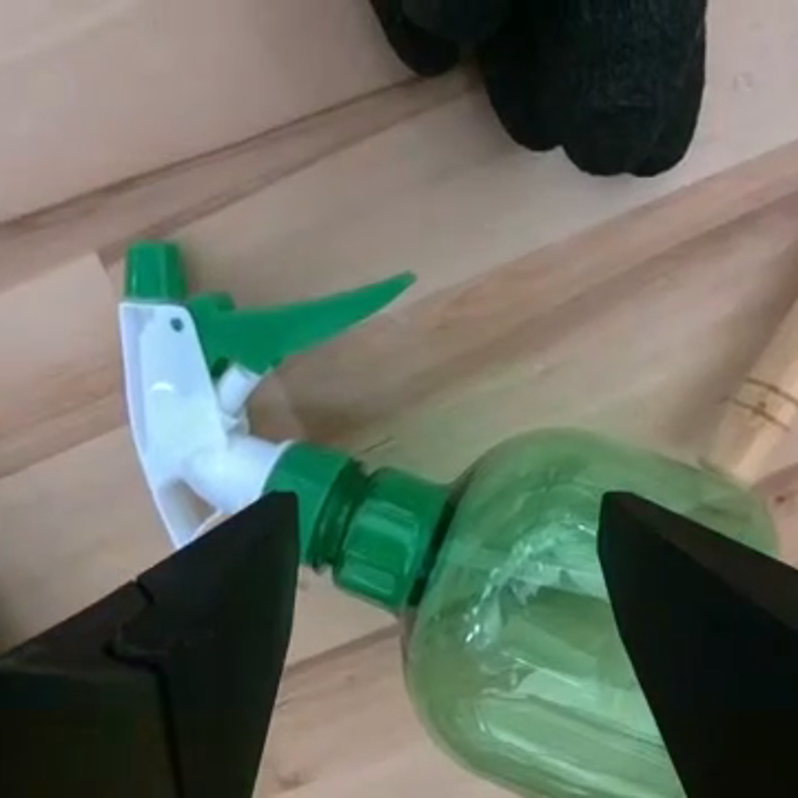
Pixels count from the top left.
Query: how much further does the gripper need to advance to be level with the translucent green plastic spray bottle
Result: about 41 millimeters
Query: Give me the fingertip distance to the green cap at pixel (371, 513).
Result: about 68 millimeters
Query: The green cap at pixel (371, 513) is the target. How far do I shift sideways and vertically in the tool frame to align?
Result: left 15 millimeters, down 29 millimeters
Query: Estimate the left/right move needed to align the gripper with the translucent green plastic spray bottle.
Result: right 6 millimeters
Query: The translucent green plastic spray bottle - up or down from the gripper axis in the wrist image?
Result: down
